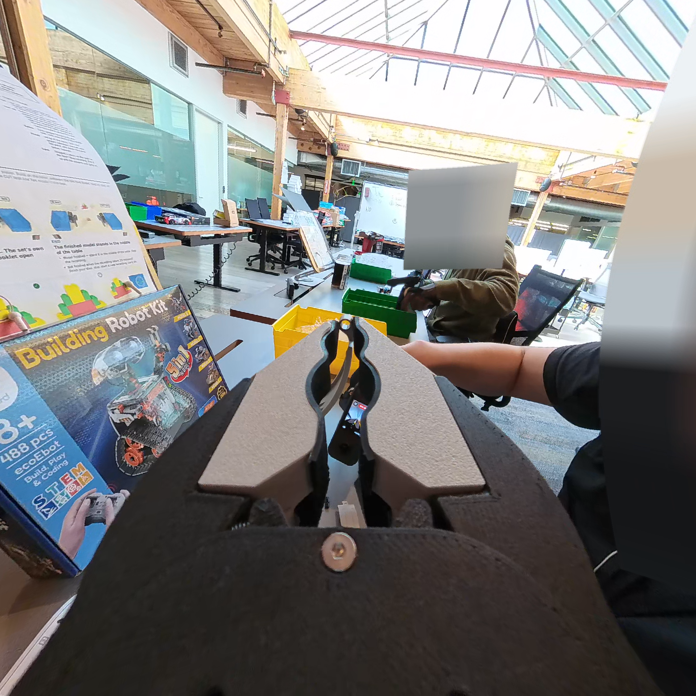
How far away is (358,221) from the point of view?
394.0 cm

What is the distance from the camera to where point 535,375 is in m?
0.48

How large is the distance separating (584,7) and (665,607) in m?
7.79

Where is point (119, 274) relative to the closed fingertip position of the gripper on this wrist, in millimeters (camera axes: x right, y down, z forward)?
(-362, -103, 311)

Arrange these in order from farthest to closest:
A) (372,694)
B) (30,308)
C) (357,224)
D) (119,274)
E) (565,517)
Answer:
(357,224), (119,274), (30,308), (565,517), (372,694)

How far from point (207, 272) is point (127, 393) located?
4.22 m

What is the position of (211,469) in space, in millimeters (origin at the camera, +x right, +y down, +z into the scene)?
(-32, 28, 68)

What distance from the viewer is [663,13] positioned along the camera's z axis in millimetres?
4158

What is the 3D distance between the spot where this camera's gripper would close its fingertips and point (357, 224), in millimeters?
4149

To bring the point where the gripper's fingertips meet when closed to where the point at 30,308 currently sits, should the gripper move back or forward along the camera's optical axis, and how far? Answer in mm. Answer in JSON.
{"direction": "forward", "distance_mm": 193}

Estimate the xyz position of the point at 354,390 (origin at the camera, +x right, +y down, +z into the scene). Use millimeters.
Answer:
(9, 58, 399)

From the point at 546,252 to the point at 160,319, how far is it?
4.36 meters

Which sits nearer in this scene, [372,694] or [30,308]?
[372,694]

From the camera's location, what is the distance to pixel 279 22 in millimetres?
4996

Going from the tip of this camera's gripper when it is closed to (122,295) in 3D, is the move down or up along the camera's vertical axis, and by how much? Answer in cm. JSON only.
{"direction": "up", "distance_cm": 7.0}

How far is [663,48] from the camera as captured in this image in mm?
4411

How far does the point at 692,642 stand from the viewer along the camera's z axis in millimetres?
214

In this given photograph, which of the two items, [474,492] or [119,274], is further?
[119,274]

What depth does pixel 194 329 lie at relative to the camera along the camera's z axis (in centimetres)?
49.9

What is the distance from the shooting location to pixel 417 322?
4.234 ft

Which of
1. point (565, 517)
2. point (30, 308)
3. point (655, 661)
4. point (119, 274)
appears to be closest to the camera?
point (565, 517)

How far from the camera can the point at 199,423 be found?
7.9 cm

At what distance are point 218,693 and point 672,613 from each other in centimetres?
37.7

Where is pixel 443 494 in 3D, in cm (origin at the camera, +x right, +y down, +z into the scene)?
(2.1, 3.2, 6.3)

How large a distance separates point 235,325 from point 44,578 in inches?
28.04

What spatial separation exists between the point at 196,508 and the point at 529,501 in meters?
0.07
